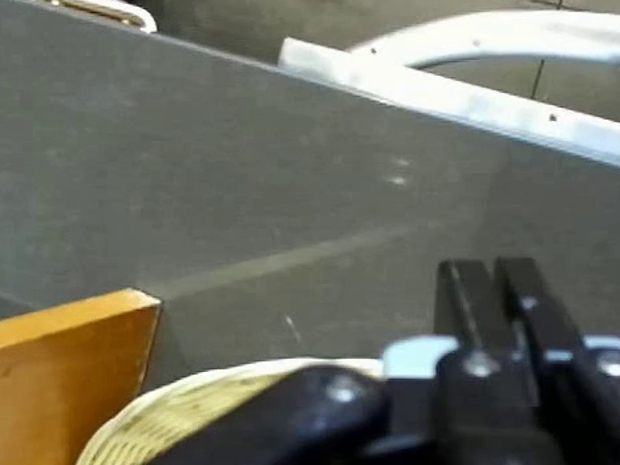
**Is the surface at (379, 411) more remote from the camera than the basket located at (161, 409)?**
No

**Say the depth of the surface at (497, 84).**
49.5 cm

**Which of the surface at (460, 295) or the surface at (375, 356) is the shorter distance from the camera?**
The surface at (460, 295)

